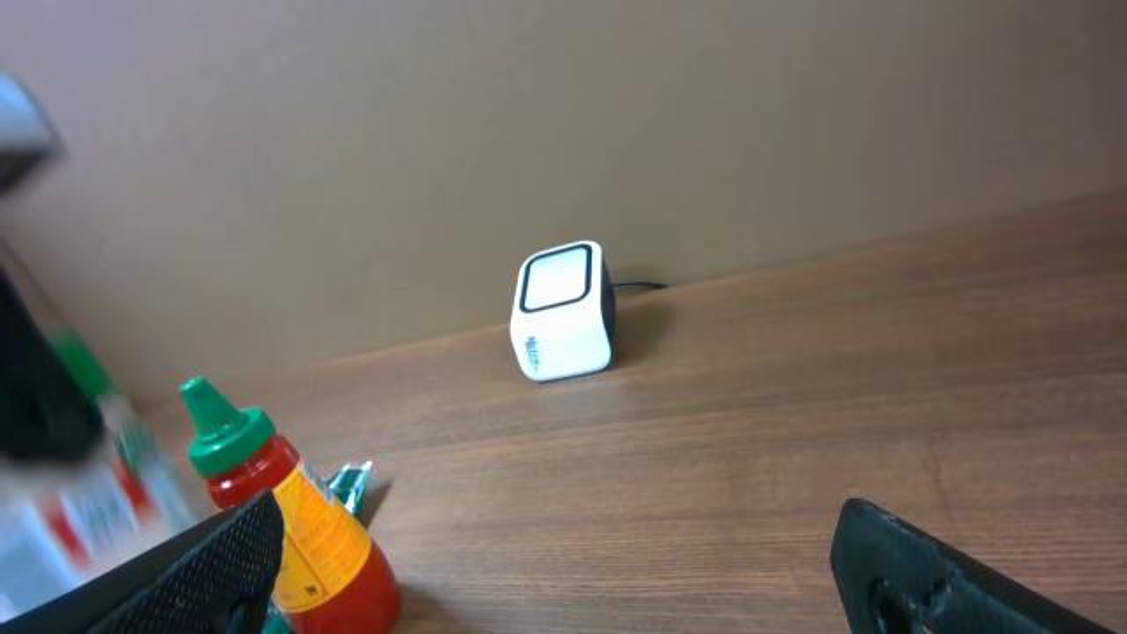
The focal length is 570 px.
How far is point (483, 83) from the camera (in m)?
0.576
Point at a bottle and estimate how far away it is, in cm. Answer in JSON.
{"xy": [335, 587], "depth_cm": 30.9}
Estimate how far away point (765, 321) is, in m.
0.504
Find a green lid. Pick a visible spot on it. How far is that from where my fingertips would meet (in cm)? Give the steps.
Where the fingertips would meet: pixel (556, 524), depth ≈ 9.5 cm
Green lid: pixel (233, 430), depth ≈ 28.5 cm
Ahead = object depth - fingertip depth = 28.5 - 9.5 = 19.0 cm
Right of the fingertips ≈ -16.3 cm
Down from the fingertips ≈ 2.3 cm
Straight-line distance = sqrt(ahead^2 + right^2 + down^2) = sqrt(19.0^2 + (-16.3)^2 + 2.3^2) = 25.1 cm
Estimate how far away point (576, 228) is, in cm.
62.8
